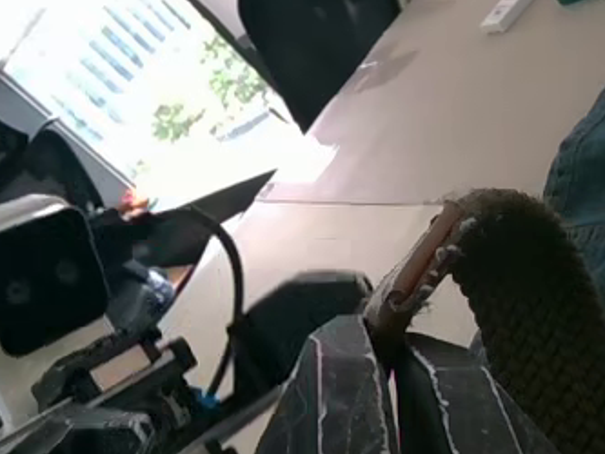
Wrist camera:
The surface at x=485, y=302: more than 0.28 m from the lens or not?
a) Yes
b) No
b
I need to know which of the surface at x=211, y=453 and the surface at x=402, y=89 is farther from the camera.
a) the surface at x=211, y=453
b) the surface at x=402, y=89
b
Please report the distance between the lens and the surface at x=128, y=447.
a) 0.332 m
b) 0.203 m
b
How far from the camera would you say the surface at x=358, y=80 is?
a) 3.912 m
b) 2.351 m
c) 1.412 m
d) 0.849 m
d
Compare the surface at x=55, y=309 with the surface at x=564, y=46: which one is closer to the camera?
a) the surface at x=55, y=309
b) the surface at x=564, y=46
a
